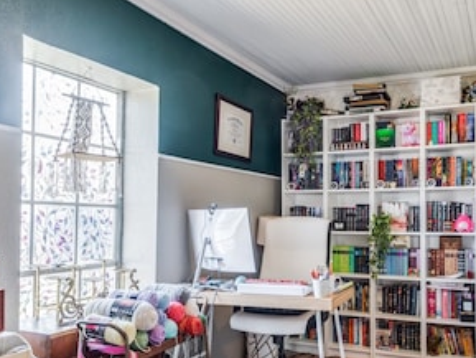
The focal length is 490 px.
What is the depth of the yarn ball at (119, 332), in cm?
208.9
